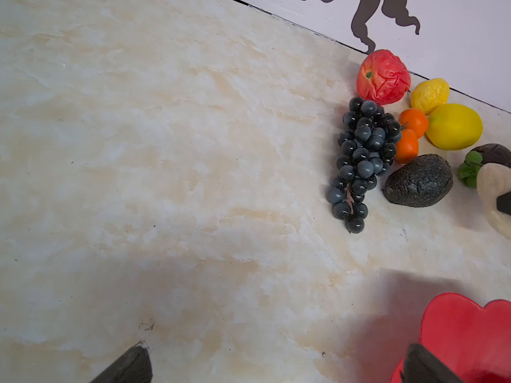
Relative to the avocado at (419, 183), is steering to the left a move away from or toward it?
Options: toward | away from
away from
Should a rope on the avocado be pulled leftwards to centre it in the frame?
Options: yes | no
yes
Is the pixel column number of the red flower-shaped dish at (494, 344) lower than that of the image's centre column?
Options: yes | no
no
